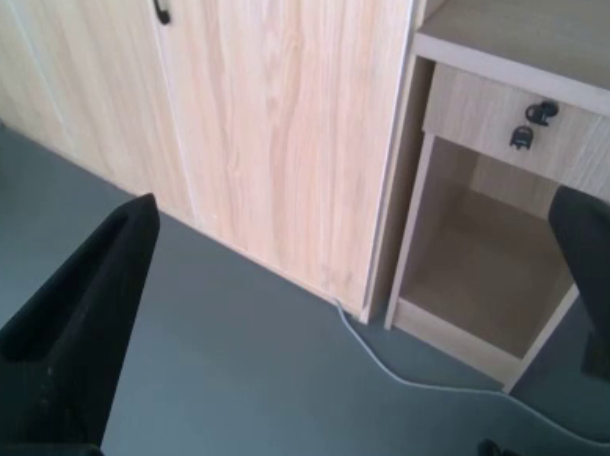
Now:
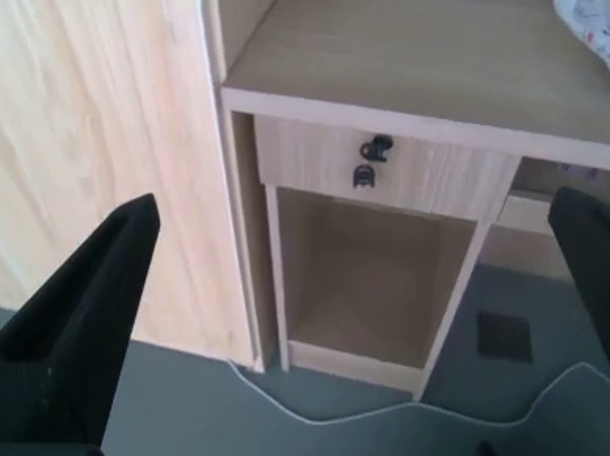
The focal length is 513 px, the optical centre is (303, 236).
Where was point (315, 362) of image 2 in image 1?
[417, 328]
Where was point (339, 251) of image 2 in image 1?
[464, 234]
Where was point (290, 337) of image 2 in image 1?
[401, 295]
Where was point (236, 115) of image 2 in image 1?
[419, 60]
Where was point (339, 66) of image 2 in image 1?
[524, 34]
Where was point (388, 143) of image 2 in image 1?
[554, 109]
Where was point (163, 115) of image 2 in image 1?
[358, 50]
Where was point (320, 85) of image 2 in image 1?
[504, 45]
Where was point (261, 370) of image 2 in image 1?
[364, 321]
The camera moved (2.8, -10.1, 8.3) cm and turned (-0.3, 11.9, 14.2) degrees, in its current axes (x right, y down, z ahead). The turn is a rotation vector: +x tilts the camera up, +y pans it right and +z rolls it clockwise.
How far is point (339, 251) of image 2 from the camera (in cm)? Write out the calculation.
In image 1: (464, 234)
Lens distortion: small
With the camera's turn undone = (464, 234) rotated by (0.3, -11.9, -14.2) degrees = (348, 206)
Parallax in y = 206 - 251 = -45 px
Pixels from centre = 206 - 236 = -30 px
Depth = (focal length * move down - pixels from centre * move ahead) / parallax = (513 * (-10.1) - (-30) * 8.3) / (-45) = (-5181.3 - (-249)) / (-45) = -4932.3 / (-45) = 109.6 cm
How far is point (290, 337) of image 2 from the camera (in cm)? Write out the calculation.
In image 1: (401, 295)
Lens distortion: small
With the camera's turn undone = (401, 295) rotated by (0.3, -11.9, -14.2) degrees = (305, 279)
Parallax in y = 279 - 337 = -58 px
Pixels from centre = 279 - 236 = 43 px
Depth = (focal length * move down - pixels from centre * move ahead) / parallax = (513 * (-10.1) - 43 * 8.3) / (-58) = (-5181.3 - 356.9) / (-58) = -5538.2 / (-58) = 95.5 cm
